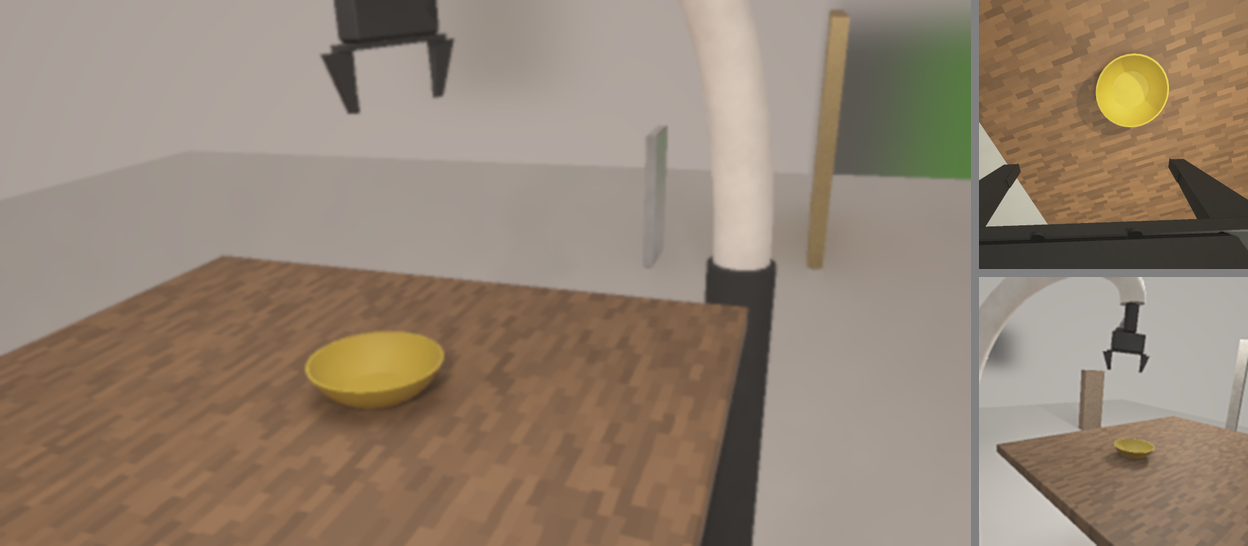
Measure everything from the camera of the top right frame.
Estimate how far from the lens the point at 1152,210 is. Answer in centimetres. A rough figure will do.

51

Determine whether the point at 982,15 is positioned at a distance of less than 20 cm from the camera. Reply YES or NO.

NO

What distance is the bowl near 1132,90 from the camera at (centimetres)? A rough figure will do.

37

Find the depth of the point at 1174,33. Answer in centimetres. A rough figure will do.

34

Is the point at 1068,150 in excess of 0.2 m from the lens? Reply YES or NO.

YES

